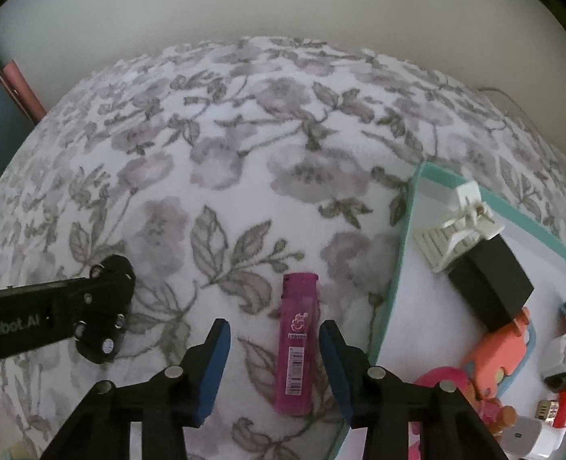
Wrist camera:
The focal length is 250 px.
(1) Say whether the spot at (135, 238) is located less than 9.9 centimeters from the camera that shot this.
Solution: No.
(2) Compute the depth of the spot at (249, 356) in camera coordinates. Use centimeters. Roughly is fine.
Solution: 13 centimeters.
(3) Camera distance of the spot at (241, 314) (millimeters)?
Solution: 141 millimeters.
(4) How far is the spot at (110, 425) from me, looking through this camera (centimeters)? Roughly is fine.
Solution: 4 centimeters.
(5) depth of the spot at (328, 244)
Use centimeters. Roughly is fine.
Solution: 16 centimeters.
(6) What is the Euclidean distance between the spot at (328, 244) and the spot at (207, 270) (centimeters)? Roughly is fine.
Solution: 8 centimeters.
